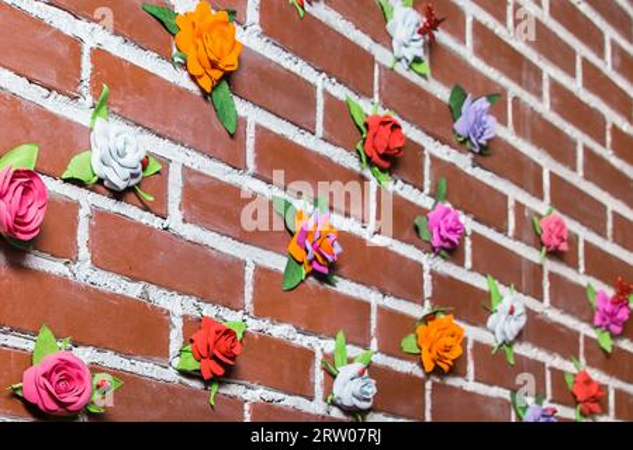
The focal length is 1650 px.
### The red brick near (163, 260) is how far from the camera?
Roughly 185 cm.

### What's the depth of the orange rose near (439, 342) in this frame?
Roughly 225 cm.

### what is distance of the white rose near (116, 155) to the camera
Roughly 178 cm.

### Which is closer to the camera if you compare the pink rose near (58, 384) and the small purple flower near (476, 123)?
The pink rose.

### Depth of the spot at (531, 55) from the viewer?
Roughly 262 cm.

### Say the depth of the red rose near (214, 348).
Roughly 187 cm.

